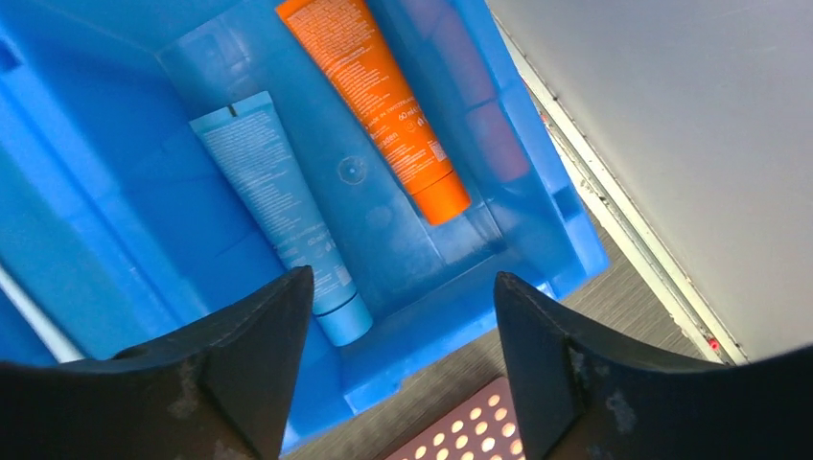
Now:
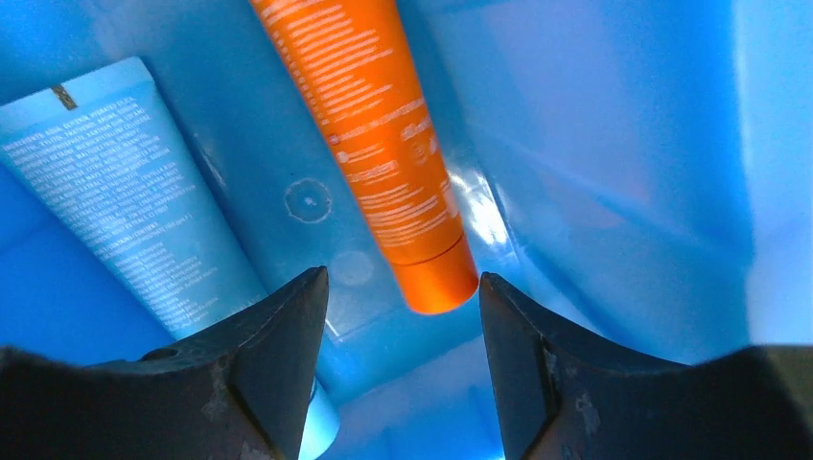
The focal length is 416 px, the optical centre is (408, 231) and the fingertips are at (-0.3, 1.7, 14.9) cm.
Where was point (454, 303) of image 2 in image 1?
[455, 212]
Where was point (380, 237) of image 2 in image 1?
[399, 178]
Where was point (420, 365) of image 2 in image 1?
[431, 291]
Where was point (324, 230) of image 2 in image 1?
[362, 188]
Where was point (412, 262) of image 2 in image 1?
[421, 188]
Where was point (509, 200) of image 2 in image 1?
[471, 155]
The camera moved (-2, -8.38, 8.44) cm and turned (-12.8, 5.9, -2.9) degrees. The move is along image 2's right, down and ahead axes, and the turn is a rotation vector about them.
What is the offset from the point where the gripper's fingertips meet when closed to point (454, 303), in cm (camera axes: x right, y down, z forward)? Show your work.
Match in image 1: (455, 212)
Lens distortion: small
Corrected for the turn = (455, 212) rotated by (12.8, -5.9, 2.9) degrees = (416, 118)
Disparity in y = 118 - 303 = -185 px
Pixels from centre = 118 - 231 = -113 px
Depth = (focal length · move down - pixels from centre · move ahead) / disparity = (416 · (-8.38) - (-113) · 8.44) / (-185) = (-3486.08 - (-953.72)) / (-185) = -2532.36 / (-185) = 13.7 cm
Right of the camera = (x - centre x) · depth / focal length = (454 - 408) · 13.7 / 416 = 1.5 cm
Down from the camera = (y - centre y) · depth / focal length = (303 - 231) · 13.7 / 416 = 2.4 cm
From the fingertips = (right, down, depth) - fingertips = (1.5, 2.4, 13.7) - (-0.3, 1.7, 14.9) = (1.8, 0.7, -1.2) cm
Would the fingertips close on that exact spot? yes
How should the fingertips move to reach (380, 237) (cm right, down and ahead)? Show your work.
Match in image 1: (399, 178)
Lens distortion: small
Corrected for the turn = (399, 178) rotated by (12.8, -5.9, 2.9) degrees = (359, 77)
Disparity in y = 77 - 237 = -160 px
Pixels from centre = 77 - 231 = -154 px
Depth = (focal length · move down - pixels from centre · move ahead) / disparity = (416 · (-8.38) - (-154) · 8.44) / (-160) = (-3486.08 - (-1299.76)) / (-160) = -2186.32 / (-160) = 13.7 cm
Right of the camera = (x - centre x) · depth / focal length = (380 - 408) · 13.7 / 416 = -0.9 cm
Down from the camera = (y - centre y) · depth / focal length = (237 - 231) · 13.7 / 416 = 0.2 cm
From the fingertips = (right, down, depth) - fingertips = (-0.9, 0.2, 13.7) - (-0.3, 1.7, 14.9) = (-0.6, -1.5, -1.2) cm
Would the fingertips close on that exact spot? no
